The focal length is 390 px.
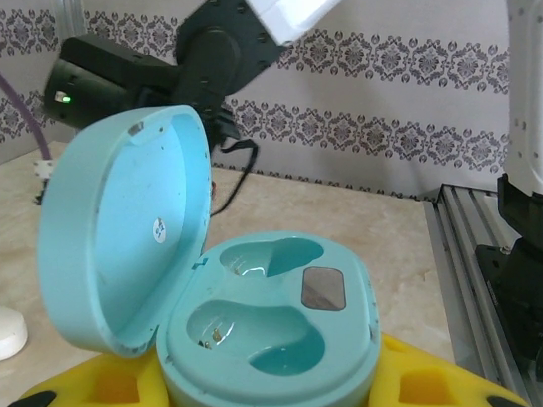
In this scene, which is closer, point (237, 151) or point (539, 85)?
point (539, 85)

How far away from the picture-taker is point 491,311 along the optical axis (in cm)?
41.2

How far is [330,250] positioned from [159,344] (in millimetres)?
45

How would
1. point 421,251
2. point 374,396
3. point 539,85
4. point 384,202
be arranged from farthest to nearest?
1. point 384,202
2. point 421,251
3. point 539,85
4. point 374,396

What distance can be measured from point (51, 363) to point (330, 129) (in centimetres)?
56.6

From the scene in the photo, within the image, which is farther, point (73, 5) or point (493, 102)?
point (73, 5)

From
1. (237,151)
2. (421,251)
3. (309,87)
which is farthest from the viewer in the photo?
(237,151)

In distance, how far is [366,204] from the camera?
24.50 inches

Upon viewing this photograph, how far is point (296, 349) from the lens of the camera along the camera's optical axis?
0.231 feet

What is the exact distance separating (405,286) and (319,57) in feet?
1.375

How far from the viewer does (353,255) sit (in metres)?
0.092

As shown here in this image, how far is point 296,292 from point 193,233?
0.120 feet

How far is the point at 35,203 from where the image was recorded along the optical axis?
54.9 centimetres

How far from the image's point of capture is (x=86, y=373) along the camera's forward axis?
0.220ft

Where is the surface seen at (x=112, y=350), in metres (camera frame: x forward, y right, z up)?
(0.060, -0.025, -0.023)

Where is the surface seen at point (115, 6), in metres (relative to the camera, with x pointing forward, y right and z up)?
(0.721, -0.289, 0.364)

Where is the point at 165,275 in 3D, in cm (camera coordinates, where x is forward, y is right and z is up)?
(9.0, -2.4, -1.7)

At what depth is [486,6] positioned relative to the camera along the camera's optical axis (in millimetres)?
586

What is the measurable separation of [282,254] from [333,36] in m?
0.631

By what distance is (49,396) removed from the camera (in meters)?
0.061

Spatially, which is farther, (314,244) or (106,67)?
(106,67)

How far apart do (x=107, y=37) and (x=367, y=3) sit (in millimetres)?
485

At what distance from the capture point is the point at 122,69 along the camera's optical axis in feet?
0.889
